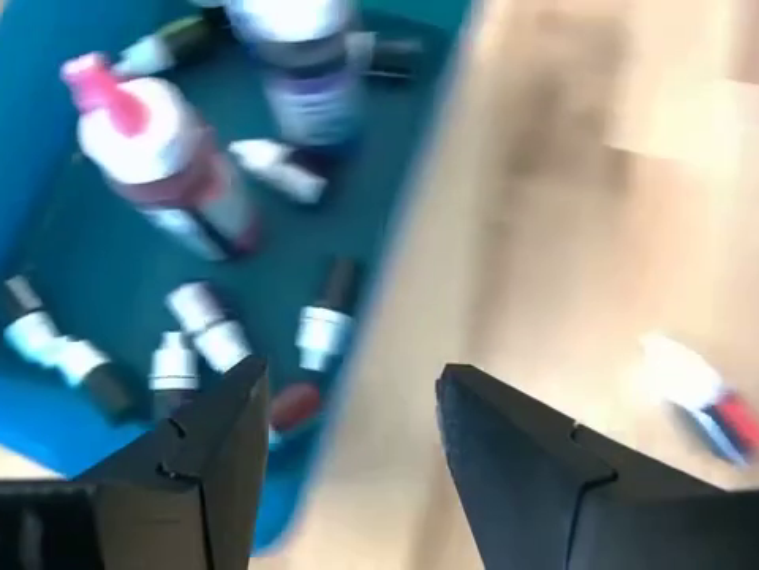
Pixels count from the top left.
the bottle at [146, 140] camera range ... 14.7 cm.
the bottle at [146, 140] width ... 3.5 cm.
